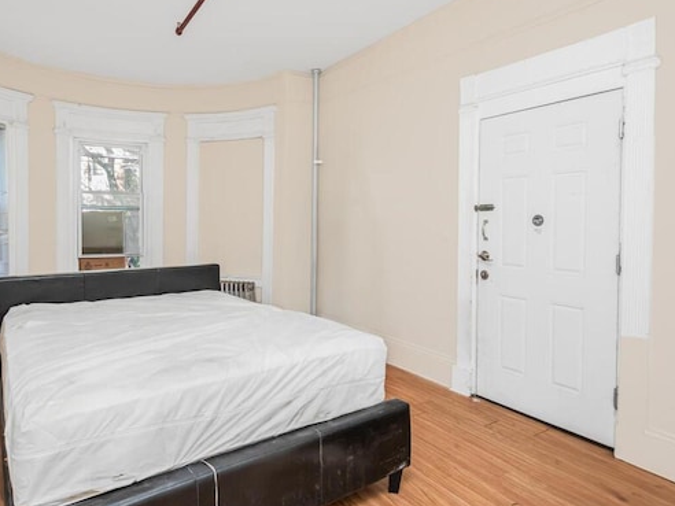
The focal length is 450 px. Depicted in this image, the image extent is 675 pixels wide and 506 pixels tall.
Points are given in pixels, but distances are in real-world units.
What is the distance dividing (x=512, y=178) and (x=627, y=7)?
1.04 m

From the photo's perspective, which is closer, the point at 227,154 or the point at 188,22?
the point at 188,22

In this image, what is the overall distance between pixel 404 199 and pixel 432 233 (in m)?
0.42

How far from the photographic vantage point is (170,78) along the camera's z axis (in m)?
4.64

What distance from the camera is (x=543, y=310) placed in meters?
2.85

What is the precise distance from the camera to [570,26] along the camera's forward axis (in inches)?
104

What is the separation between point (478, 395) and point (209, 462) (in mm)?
2241

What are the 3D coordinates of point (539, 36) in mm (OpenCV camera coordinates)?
(1211, -1310, 2795)

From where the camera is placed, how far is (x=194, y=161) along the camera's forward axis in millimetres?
4972

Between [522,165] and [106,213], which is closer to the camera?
[522,165]

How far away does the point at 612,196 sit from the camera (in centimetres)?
253

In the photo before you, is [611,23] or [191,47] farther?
[191,47]

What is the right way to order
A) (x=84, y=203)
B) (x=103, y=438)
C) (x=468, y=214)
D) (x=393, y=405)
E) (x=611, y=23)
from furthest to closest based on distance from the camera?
1. (x=84, y=203)
2. (x=468, y=214)
3. (x=611, y=23)
4. (x=393, y=405)
5. (x=103, y=438)

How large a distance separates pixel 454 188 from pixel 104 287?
2825mm

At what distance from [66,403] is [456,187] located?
275cm

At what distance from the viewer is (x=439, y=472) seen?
90.7 inches

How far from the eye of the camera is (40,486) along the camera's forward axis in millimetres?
1267

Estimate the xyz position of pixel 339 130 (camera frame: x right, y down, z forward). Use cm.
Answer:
(1, -119, 439)

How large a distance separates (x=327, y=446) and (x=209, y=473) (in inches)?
19.2

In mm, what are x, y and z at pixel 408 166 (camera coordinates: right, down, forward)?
(562, -703, 3687)

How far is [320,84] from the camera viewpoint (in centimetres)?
461

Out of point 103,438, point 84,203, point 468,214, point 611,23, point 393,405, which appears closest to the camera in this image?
point 103,438

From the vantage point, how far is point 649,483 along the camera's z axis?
89.5 inches
